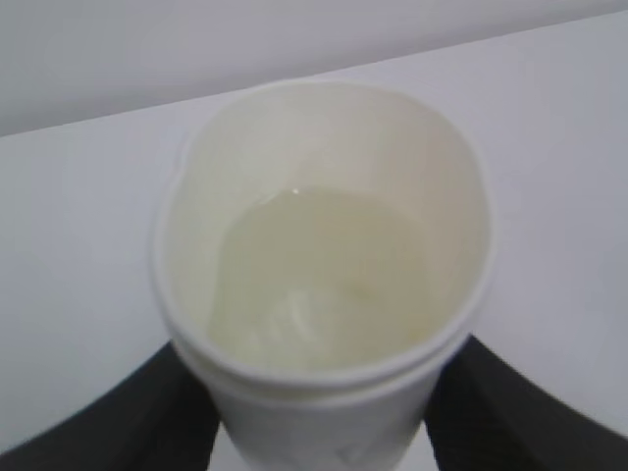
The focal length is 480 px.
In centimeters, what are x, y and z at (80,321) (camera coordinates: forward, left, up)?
(22.2, 10.6, -4.7)

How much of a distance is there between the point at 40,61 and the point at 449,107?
290mm

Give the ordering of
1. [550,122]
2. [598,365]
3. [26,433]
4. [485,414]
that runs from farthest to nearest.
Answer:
[550,122], [598,365], [26,433], [485,414]

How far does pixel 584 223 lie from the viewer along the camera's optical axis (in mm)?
283

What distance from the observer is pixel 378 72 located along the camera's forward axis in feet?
1.342

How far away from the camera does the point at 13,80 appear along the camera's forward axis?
32.4cm

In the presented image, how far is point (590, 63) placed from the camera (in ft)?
1.423

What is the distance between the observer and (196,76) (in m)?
0.379

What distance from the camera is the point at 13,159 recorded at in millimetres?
304

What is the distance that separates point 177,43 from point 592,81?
0.338m

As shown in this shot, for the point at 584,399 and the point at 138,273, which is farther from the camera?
the point at 138,273

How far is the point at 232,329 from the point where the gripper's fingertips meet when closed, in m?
0.029

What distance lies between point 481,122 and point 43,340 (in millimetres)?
309

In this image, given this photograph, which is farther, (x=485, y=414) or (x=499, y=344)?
(x=499, y=344)

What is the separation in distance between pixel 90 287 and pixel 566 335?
0.228m

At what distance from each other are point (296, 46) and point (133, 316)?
265 mm

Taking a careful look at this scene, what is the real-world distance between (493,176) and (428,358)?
23.0cm

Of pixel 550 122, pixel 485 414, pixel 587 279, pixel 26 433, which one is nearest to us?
pixel 485 414

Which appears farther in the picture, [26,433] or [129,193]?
[129,193]

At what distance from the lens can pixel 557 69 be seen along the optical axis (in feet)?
1.390

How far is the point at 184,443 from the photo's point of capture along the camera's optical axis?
8.5 cm

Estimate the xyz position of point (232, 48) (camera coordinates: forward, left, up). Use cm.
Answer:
(37.6, 6.4, 13.2)

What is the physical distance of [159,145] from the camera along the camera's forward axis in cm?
32.2

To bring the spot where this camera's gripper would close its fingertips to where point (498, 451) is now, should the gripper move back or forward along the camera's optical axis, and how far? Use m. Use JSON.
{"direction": "back", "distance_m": 0.049}

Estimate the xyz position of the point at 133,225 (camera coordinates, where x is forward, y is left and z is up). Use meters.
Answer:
(0.267, 0.099, -0.003)

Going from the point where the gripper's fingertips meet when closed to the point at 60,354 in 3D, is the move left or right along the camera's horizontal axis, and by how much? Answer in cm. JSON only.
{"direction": "left", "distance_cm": 11.2}

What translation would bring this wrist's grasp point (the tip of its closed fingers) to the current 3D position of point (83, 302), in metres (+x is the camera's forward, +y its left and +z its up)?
(0.109, 0.111, -0.008)
